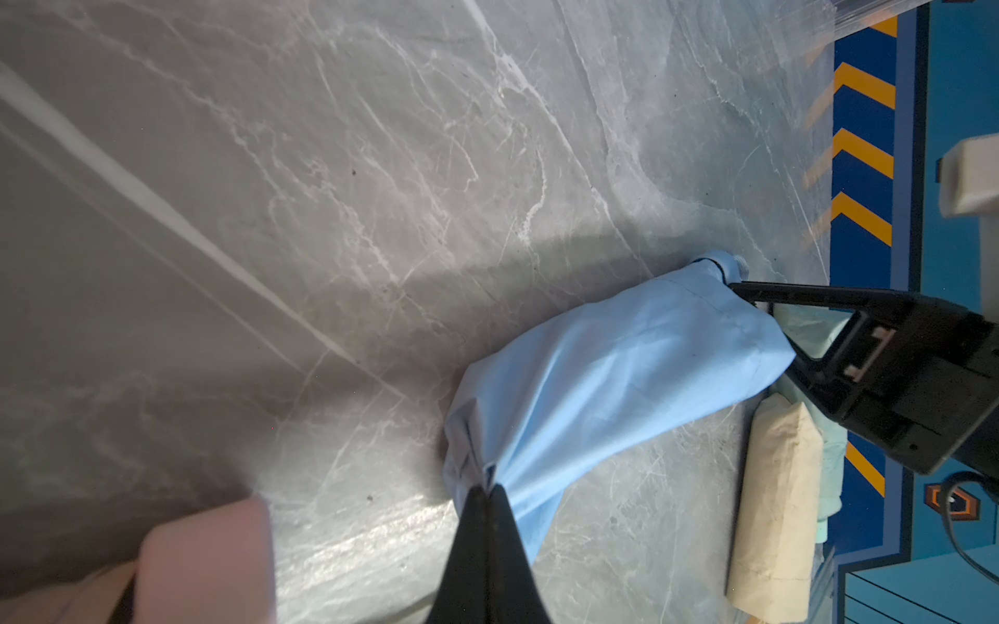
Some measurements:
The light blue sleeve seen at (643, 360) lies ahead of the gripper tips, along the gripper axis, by 2 in.
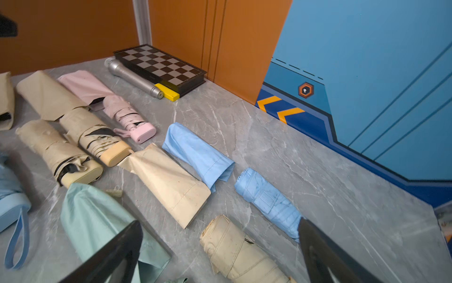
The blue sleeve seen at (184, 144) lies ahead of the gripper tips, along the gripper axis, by 10 in.
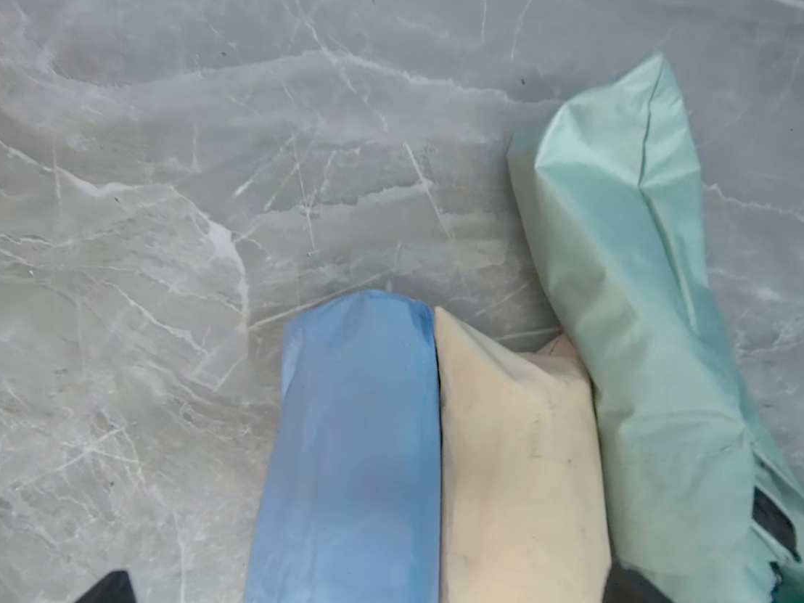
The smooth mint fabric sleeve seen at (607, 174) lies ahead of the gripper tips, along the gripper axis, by 5 in.
